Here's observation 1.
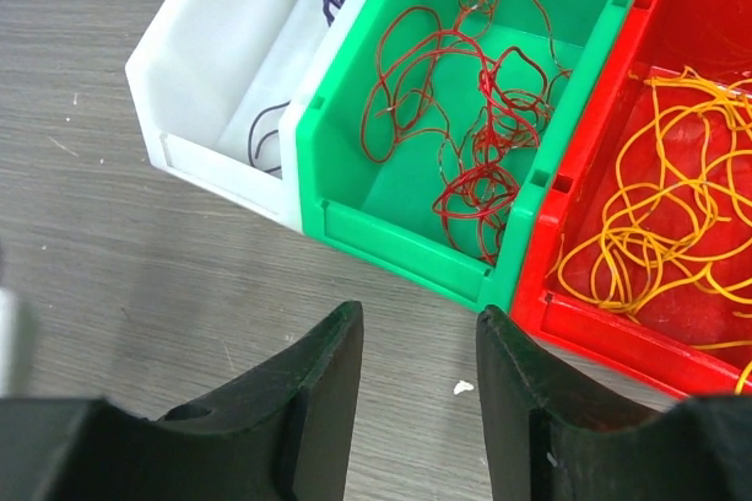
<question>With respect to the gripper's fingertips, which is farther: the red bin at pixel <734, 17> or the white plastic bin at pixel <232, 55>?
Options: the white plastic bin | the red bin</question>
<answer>the white plastic bin</answer>
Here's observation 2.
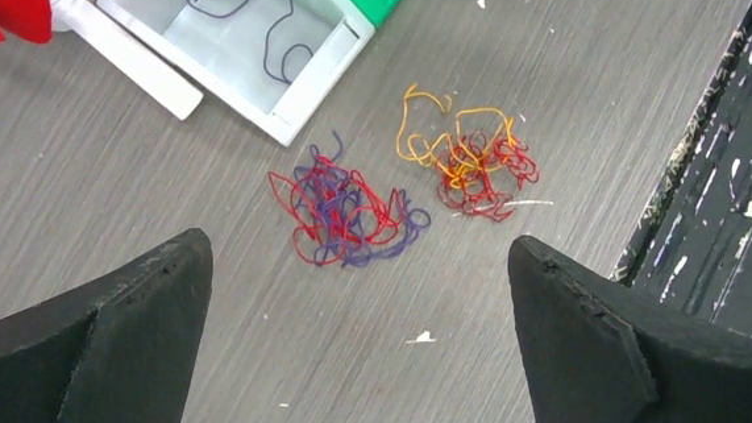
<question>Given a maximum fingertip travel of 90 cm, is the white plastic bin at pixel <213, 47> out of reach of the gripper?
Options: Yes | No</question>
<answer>No</answer>
